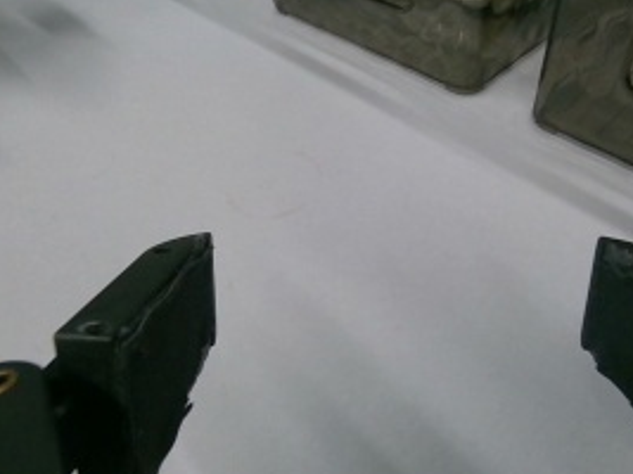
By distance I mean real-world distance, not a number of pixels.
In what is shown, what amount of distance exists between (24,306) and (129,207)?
0.053 metres

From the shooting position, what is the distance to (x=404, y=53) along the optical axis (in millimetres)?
246

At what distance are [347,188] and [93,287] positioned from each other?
10.1cm

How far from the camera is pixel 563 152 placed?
0.203 meters

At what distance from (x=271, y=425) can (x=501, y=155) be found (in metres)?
0.137

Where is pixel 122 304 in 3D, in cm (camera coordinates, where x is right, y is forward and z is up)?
(-2.6, 7.2, -0.9)

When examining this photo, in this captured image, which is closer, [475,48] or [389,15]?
[475,48]

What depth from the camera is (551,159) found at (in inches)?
7.93

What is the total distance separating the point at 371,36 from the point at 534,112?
0.307 feet

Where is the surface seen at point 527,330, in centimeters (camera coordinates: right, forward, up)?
(6.5, 15.5, -2.9)

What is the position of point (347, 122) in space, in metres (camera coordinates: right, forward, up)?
(0.014, 0.234, 0.053)

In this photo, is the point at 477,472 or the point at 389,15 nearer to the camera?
the point at 477,472

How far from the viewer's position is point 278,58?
27.7cm

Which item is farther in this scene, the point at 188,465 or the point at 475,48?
the point at 475,48

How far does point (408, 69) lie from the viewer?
0.254 meters

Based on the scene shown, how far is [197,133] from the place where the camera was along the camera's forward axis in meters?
0.243

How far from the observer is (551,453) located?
0.132 metres

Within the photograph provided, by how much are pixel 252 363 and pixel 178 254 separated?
0.082m

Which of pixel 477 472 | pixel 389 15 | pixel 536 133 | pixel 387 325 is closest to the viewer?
pixel 477 472

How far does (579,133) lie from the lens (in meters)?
0.200

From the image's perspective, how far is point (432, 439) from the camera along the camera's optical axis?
13.9 cm

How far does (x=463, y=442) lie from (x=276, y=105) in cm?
17.3

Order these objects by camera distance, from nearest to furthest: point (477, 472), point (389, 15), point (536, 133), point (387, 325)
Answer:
point (477, 472) → point (387, 325) → point (536, 133) → point (389, 15)
